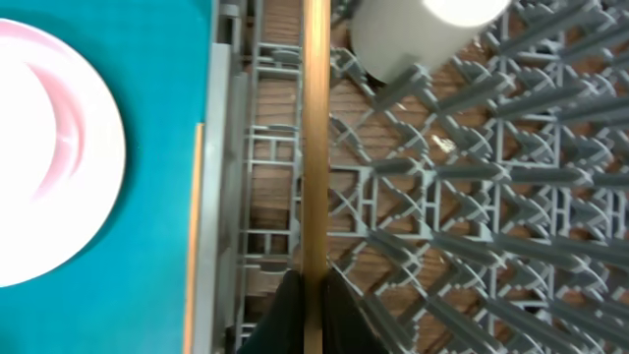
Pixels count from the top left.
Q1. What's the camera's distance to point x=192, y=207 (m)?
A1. 0.25 metres

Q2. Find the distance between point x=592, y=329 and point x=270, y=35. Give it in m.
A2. 0.34 metres

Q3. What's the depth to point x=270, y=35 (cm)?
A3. 26 centimetres

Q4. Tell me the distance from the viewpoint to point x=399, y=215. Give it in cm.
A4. 25 centimetres

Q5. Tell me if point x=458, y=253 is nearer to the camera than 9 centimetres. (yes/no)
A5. no

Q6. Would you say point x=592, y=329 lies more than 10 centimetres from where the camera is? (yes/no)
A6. yes

